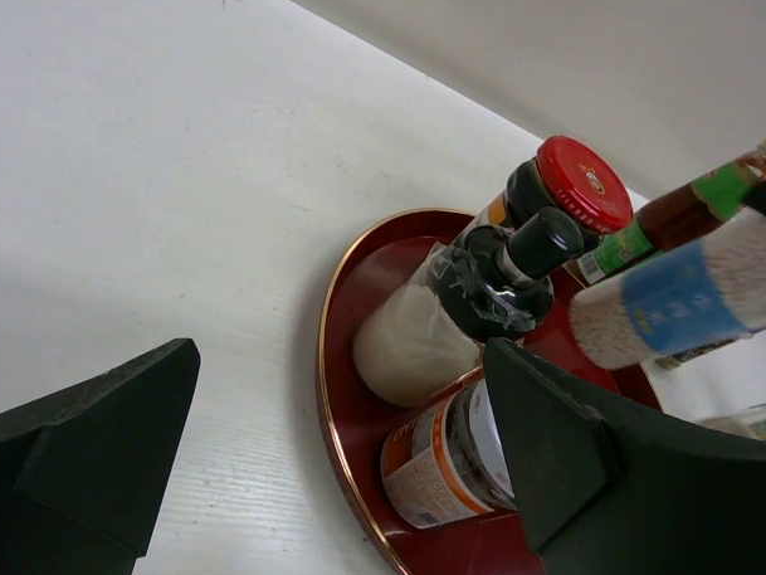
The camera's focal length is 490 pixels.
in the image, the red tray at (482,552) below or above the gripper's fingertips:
below
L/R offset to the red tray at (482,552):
right by 0.077 meters
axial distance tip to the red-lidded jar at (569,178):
0.130 meters
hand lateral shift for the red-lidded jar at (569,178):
right by 0.118 meters
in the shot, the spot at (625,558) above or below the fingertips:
below
